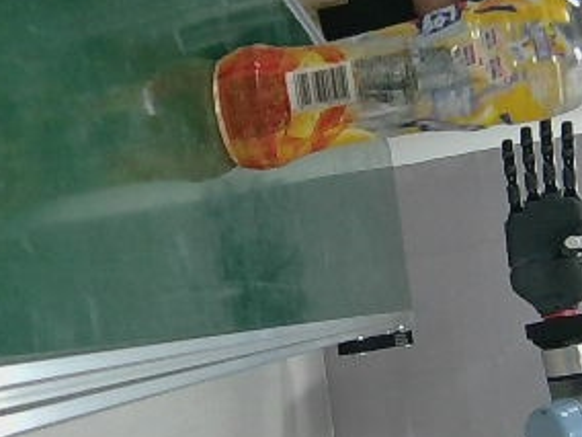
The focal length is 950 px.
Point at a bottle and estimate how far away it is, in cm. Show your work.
Position in the image: (519, 56)
Endpoints: (426, 17), (448, 128)
Size in pixels = √((448 − 426)² + (128 − 17)²) = 113 px
Real size ≈ 6.0 cm
Depth = focal length × real size / size in pixels = 950 × 6.0 / 113 = 50.4 cm
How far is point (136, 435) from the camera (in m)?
0.833
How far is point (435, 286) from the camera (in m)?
1.665
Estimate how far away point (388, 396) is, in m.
1.679
